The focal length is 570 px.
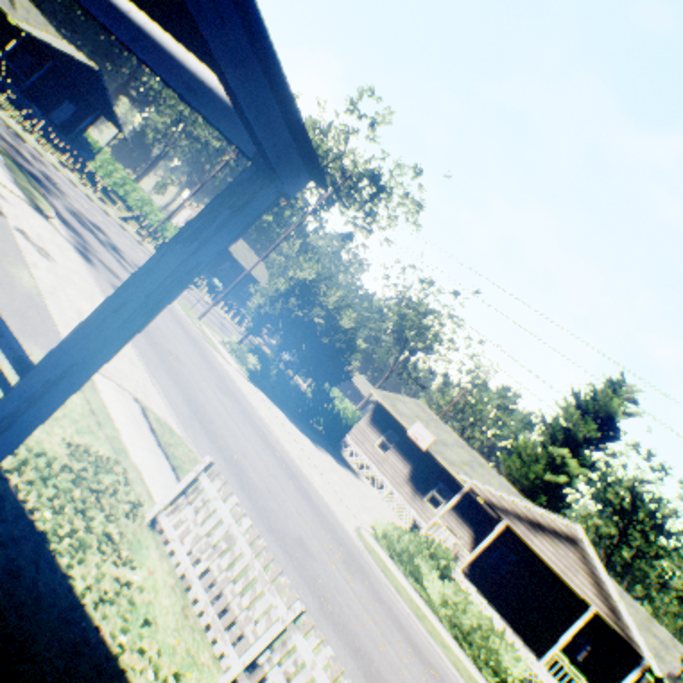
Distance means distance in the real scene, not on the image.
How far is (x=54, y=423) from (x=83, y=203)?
25.7 metres

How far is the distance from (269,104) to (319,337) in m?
29.7

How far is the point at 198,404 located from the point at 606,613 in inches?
828

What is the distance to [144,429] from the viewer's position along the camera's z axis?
11.0 metres

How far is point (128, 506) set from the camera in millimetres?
8388

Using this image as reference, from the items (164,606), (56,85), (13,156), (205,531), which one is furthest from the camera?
(56,85)

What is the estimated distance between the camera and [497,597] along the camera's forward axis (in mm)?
33057

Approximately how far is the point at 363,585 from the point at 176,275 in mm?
14589

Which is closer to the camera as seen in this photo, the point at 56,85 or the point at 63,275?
the point at 63,275

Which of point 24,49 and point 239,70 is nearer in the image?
point 239,70

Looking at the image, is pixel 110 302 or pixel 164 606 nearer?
pixel 110 302

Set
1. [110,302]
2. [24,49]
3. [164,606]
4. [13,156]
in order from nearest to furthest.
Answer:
[110,302] < [164,606] < [13,156] < [24,49]

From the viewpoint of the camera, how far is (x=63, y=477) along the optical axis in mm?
7347

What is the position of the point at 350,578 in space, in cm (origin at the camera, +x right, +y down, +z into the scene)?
(20, 623, 1583)

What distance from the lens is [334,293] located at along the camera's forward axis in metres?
33.8

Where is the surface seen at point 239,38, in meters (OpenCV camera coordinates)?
(-0.50, -1.48, 2.67)

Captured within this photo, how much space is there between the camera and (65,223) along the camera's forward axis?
69.9ft

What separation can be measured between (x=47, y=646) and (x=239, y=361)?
25446 millimetres

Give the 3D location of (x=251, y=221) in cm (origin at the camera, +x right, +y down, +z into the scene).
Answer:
(-64, -86, 397)

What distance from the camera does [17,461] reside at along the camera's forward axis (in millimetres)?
6846

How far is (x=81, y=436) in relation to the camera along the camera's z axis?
347 inches

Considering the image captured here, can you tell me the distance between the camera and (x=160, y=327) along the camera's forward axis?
2100 centimetres

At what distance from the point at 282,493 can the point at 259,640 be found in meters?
9.76
